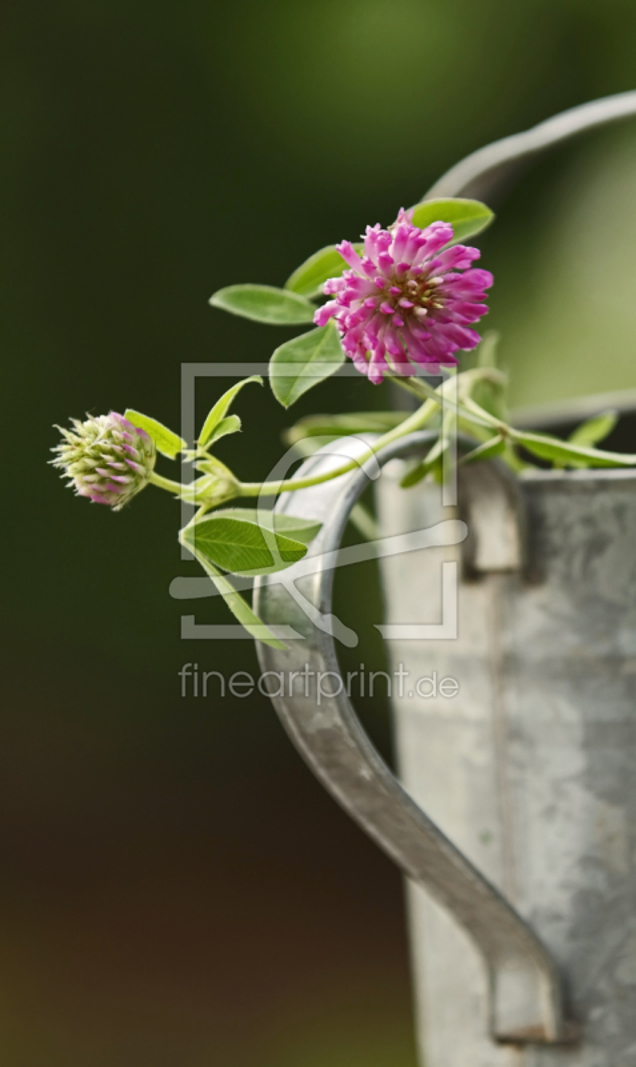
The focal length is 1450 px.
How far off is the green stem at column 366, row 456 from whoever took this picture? Roughly 10.8 inches.
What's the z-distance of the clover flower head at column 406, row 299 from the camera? Roughly 9.9 inches from the viewpoint.
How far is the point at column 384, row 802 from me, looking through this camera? That's 10.5 inches.
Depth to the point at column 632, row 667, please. Its depth is about 12.3 inches.
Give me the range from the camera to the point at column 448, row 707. Around 13.2 inches.
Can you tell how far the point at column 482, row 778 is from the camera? I'd say 12.9 inches.
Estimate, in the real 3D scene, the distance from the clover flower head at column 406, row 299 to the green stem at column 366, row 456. Looks like 1.4 inches.
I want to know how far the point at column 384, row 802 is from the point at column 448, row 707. It's about 2.7 inches.
